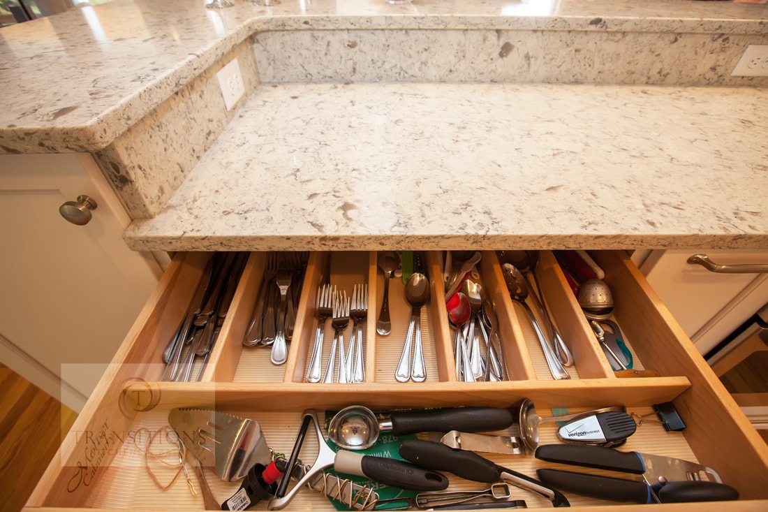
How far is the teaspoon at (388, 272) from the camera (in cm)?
88.1
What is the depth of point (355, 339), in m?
0.772
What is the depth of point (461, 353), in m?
0.767
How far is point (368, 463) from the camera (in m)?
0.526
